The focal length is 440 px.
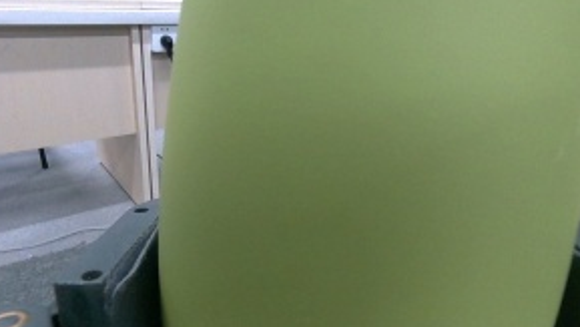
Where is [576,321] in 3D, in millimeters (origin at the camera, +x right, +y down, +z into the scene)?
(49, 27, 71)

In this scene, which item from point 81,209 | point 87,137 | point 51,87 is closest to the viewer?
point 51,87

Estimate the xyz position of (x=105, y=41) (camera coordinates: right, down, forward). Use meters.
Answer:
(-0.543, -0.360, 1.320)

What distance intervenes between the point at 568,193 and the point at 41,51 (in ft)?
4.636

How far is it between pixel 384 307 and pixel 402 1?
0.039 metres

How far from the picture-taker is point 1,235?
1.455 meters

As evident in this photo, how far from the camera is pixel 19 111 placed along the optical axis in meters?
1.262

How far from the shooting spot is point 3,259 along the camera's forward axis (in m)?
1.346

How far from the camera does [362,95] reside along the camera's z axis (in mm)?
52

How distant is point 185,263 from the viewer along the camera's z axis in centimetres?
6.7

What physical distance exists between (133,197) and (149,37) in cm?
63.8

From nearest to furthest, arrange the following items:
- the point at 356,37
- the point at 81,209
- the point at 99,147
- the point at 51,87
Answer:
the point at 356,37
the point at 51,87
the point at 81,209
the point at 99,147

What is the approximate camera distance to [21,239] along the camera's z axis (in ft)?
4.726

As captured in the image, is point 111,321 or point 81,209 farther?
point 81,209

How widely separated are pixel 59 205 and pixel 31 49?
0.658 meters

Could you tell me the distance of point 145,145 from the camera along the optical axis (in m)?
1.528

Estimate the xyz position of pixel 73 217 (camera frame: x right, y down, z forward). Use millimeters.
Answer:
(-780, 197, 1580)

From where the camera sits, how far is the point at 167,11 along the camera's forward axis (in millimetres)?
1373

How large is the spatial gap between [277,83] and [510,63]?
28mm

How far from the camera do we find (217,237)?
6.2 cm

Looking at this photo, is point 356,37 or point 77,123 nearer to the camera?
point 356,37

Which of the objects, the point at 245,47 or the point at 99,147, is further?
the point at 99,147

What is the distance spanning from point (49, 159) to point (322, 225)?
2215mm
